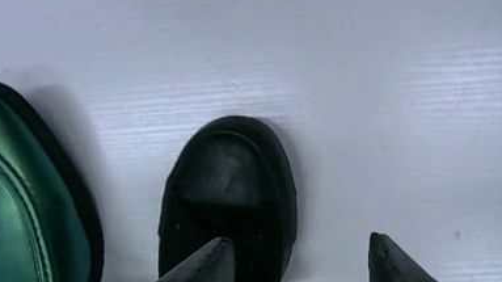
Would moving the dark green leather-look loafer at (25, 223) leftward in the camera view bring it horizontally closer to the black shoe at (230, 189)?
=> no
If the arm must grab whichever item is horizontally nearer the right edge of the image, which does it take, the dark green leather-look loafer or the black shoe?
=> the black shoe
